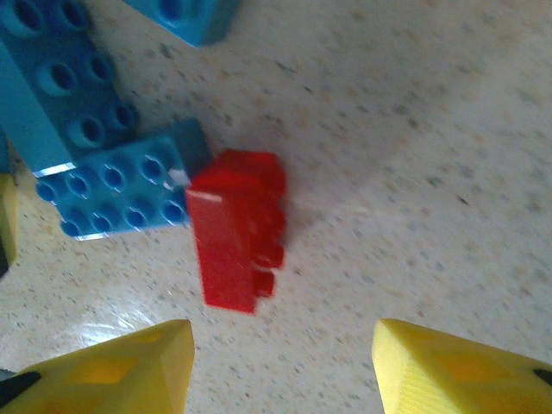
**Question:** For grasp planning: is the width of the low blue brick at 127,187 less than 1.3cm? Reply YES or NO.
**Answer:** NO

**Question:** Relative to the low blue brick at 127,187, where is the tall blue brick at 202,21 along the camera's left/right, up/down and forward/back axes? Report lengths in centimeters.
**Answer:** Right 3.3cm / up 3.9cm / back 3.2cm

